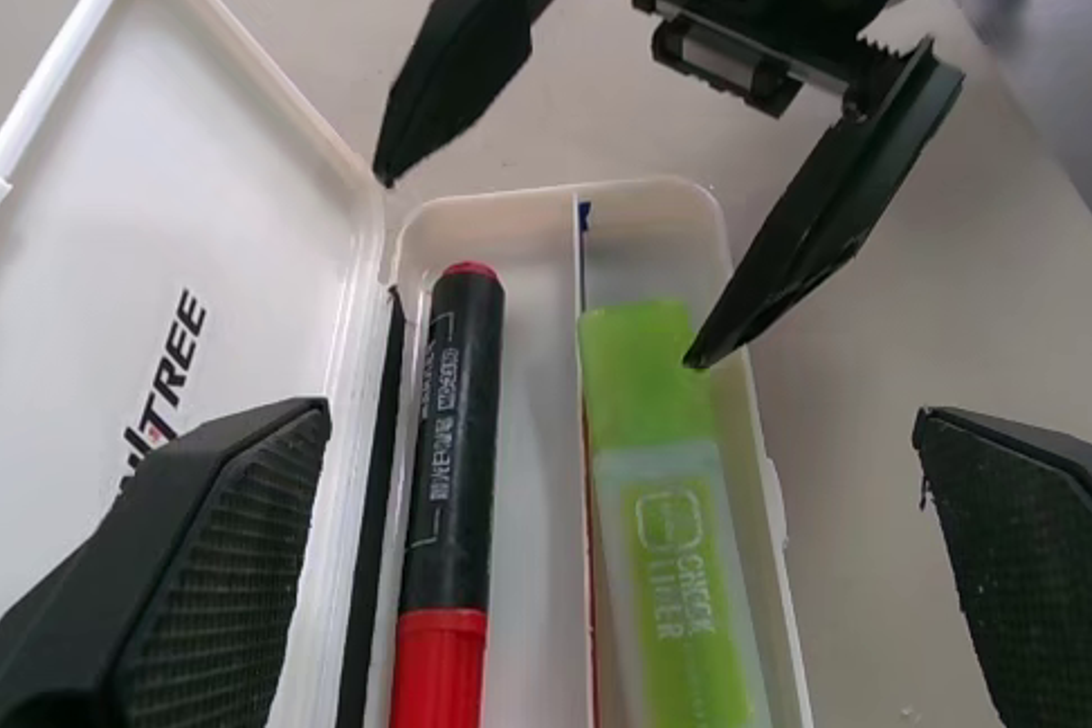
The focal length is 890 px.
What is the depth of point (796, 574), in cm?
18.1
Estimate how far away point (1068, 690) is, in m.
0.07
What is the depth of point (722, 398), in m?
0.20
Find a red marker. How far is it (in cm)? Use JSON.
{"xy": [443, 551], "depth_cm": 18.1}
